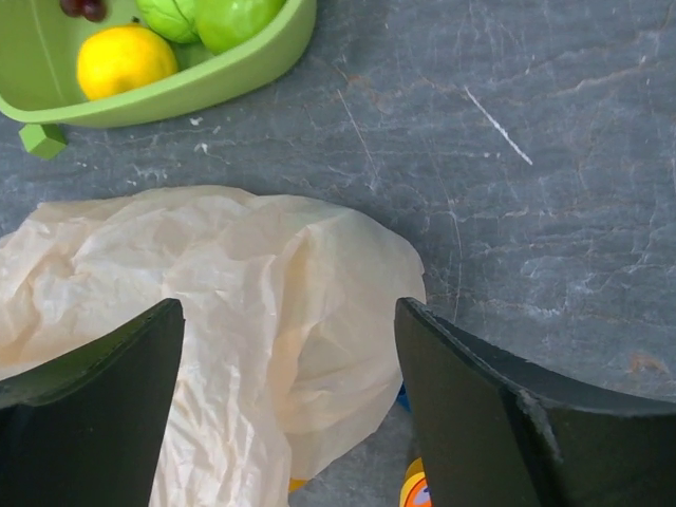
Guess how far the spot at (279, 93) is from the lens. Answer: About 0.353 m.
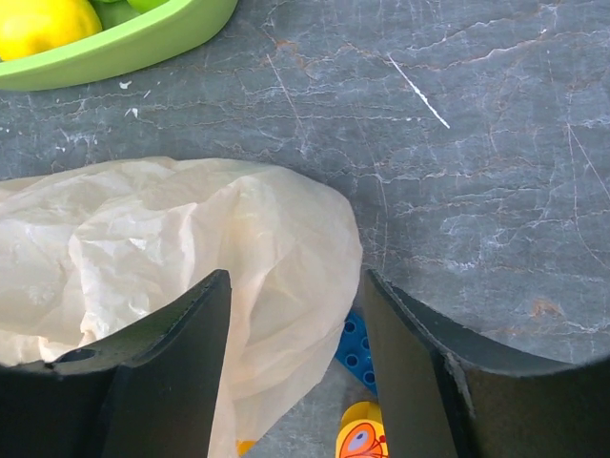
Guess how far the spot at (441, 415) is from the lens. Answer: About 0.068 m.
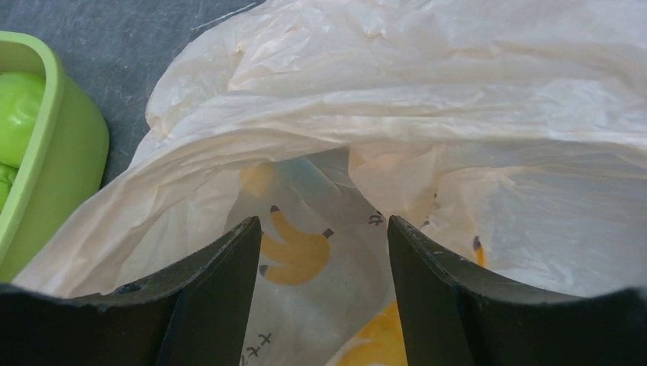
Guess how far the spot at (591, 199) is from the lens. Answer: About 0.210 m.
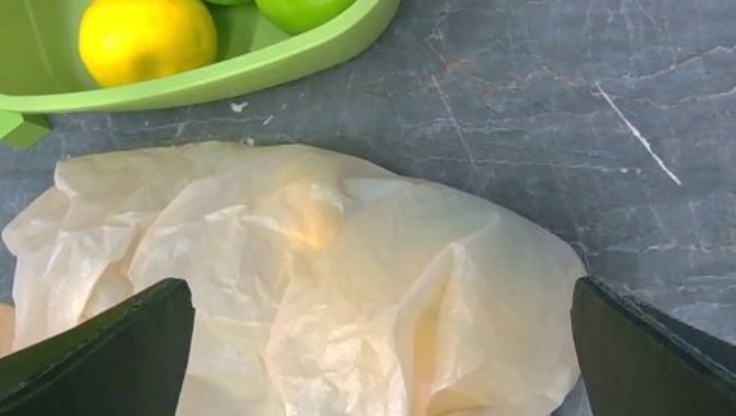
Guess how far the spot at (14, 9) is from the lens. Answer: About 0.418 m.
